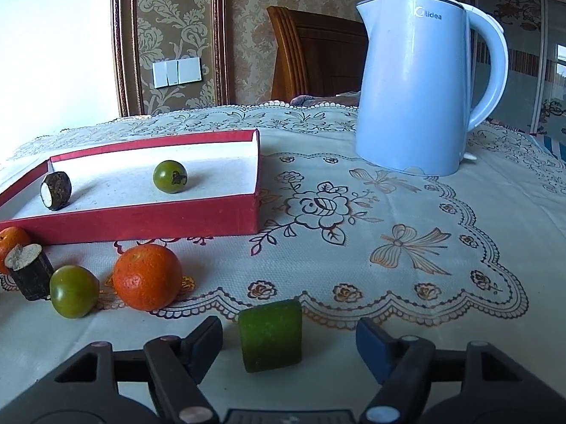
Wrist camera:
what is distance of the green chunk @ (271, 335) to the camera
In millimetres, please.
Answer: Its depth is about 135 mm.
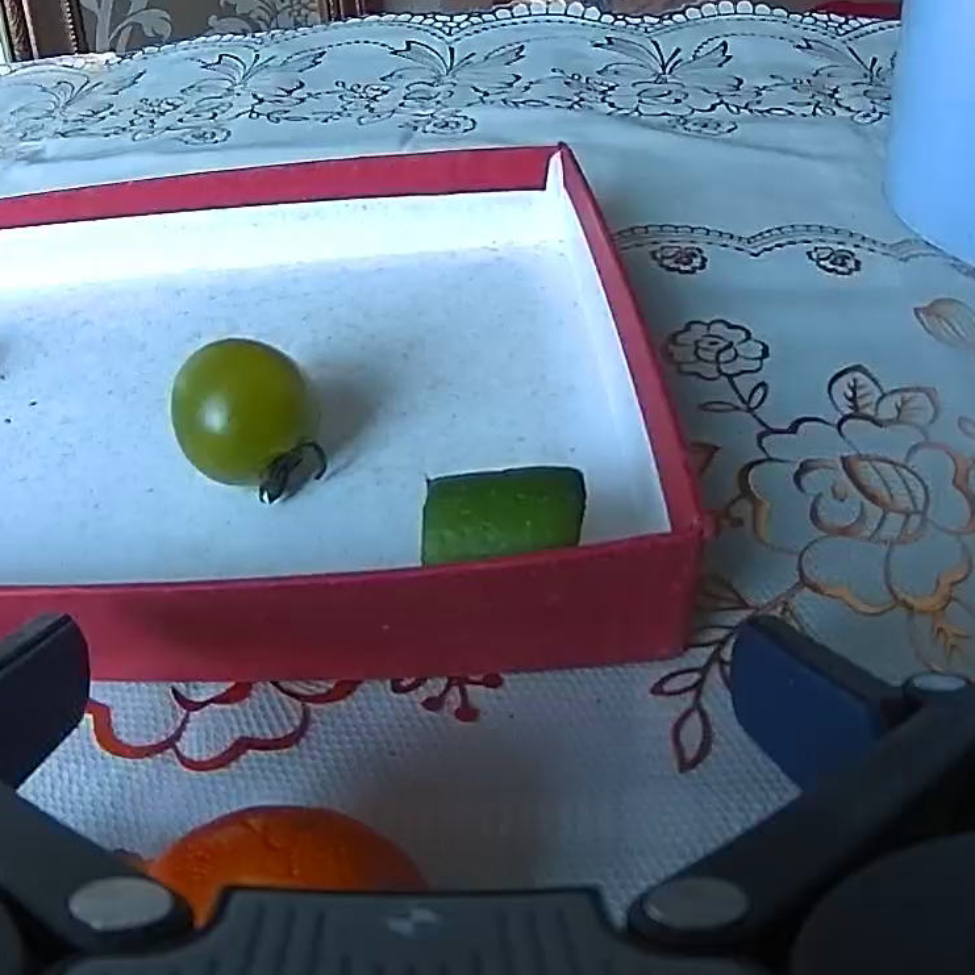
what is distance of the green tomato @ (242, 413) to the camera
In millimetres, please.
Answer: Its depth is about 216 mm.
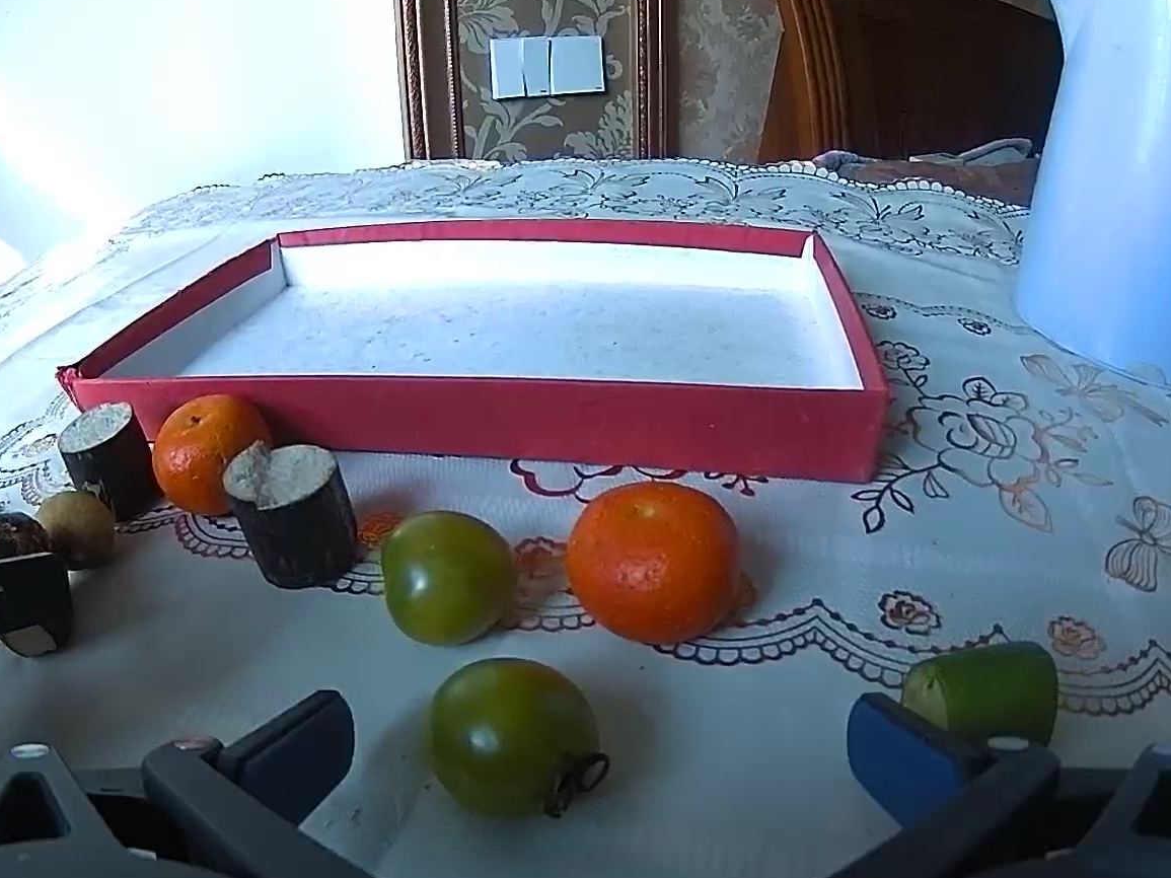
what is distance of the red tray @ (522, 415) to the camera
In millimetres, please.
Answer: Its depth is about 241 mm.
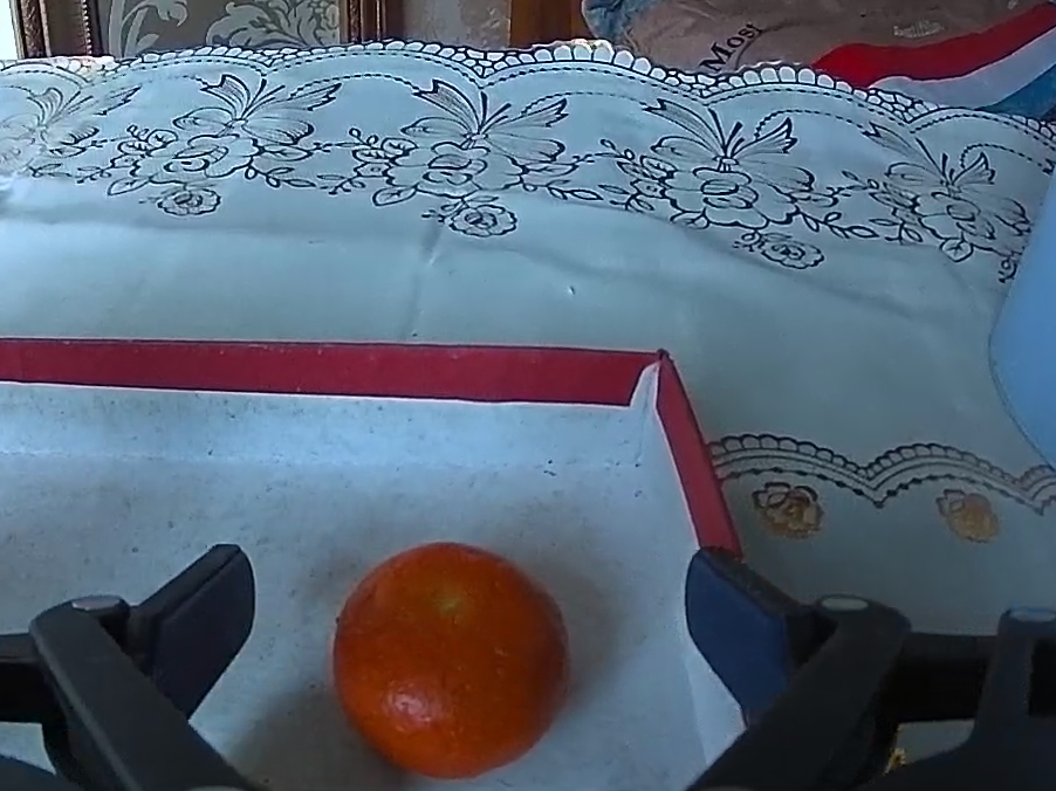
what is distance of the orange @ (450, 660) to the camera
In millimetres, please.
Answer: Its depth is about 138 mm.
